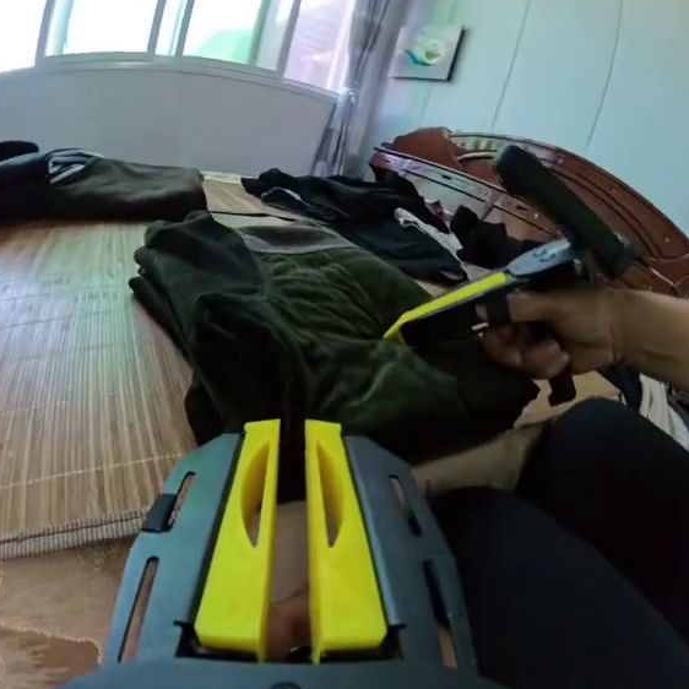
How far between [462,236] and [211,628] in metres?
1.221

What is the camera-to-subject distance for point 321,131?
2.745m

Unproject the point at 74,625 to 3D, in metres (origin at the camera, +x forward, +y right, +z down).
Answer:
(0.113, -0.157, 0.158)

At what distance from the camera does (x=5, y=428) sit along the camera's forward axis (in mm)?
174

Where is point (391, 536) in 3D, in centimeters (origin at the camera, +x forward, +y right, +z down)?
(7.4, 1.3, 4.5)

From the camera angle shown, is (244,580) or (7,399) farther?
(7,399)

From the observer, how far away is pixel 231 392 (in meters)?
0.224

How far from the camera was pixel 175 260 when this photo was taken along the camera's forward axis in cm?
32.9

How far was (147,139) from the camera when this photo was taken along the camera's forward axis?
2023 millimetres

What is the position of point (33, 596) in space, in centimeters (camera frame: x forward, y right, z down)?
(10.7, -17.8, 13.6)

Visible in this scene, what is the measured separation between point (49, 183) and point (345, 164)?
2688 mm

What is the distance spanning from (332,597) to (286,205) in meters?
1.218

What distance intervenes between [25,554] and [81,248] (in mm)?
554

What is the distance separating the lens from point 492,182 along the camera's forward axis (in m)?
1.951

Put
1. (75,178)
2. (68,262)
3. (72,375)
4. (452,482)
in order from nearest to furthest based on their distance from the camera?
1. (72,375)
2. (452,482)
3. (68,262)
4. (75,178)

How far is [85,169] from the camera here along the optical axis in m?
0.674

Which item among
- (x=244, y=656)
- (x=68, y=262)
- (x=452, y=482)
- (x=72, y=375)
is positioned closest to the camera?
(x=244, y=656)

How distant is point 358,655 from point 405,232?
3.668 ft

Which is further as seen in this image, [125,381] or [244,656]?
[125,381]

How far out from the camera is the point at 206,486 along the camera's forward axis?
0.269 feet

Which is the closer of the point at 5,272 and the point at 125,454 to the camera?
the point at 125,454

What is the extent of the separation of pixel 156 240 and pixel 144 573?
1.207ft

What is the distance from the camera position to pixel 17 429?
17.8cm
